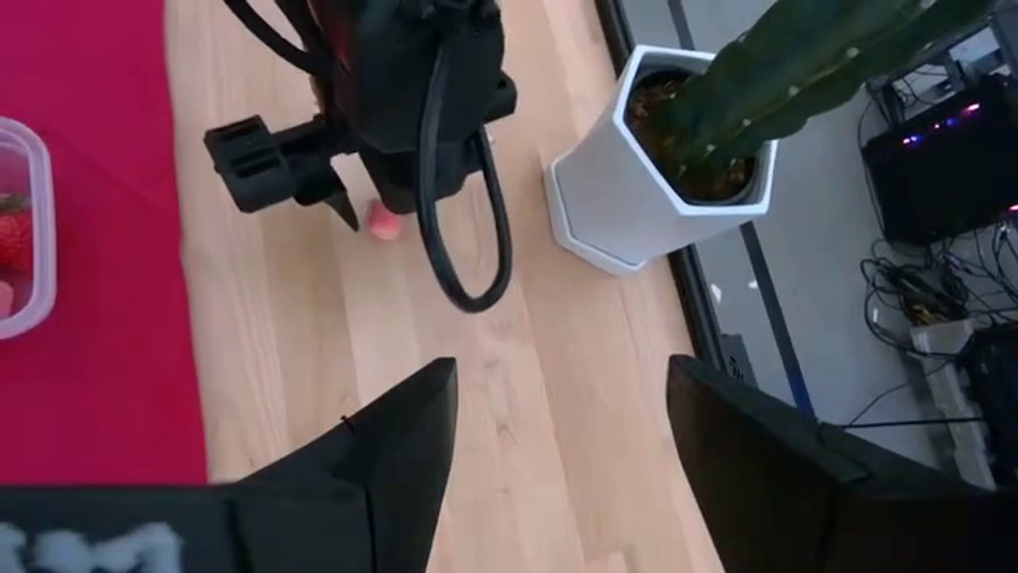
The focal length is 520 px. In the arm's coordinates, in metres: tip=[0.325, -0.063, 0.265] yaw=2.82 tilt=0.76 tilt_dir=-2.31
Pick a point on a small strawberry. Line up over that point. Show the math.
Small strawberry: pixel (16, 209)
Spot straight below the gripper: (384, 435)
Offset right in the picture ≈ -0.214 m
Offset up in the picture ≈ 0.115 m
Picture right, in the arm's axes = (cos(yaw), sin(yaw)) = (cos(2.82), sin(2.82)) = (-0.949, 0.316)
Picture up, in the arm's axes = (-sin(yaw), cos(yaw)) = (-0.316, -0.949)
Move = offset right · picture right + offset up · picture up = -0.214 · (-0.949, 0.316) + 0.115 · (-0.316, -0.949) = (0.167, -0.177) m
Goal = tip + move = (0.325, -0.063) + (0.167, -0.177) = (0.492, -0.240) m
Length of the move = √(0.167² + (-0.177)²) = 0.243 m
Lined up before moving (within 0.02 m)? 0.243 ≥ 0.02, so no
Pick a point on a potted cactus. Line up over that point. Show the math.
Potted cactus: pixel (659, 182)
Spot straight below the gripper: (384, 435)
Offset right in the picture ≈ 0.141 m
Offset up in the picture ≈ 0.151 m
Picture right, in the arm's axes = (cos(yaw), sin(yaw)) = (cos(2.82), sin(2.82)) = (-0.949, 0.316)
Picture up, in the arm's axes = (-sin(yaw), cos(yaw)) = (-0.316, -0.949)
Move = offset right · picture right + offset up · picture up = 0.141 · (-0.949, 0.316) + 0.151 · (-0.316, -0.949) = (-0.182, -0.099) m
Goal = tip + move = (0.325, -0.063) + (-0.182, -0.099) = (0.143, -0.162) m
Length of the move = √((-0.182)² + (-0.099)²) = 0.207 m
Lined up before moving (within 0.02 m)? 0.207 ≥ 0.02, so no
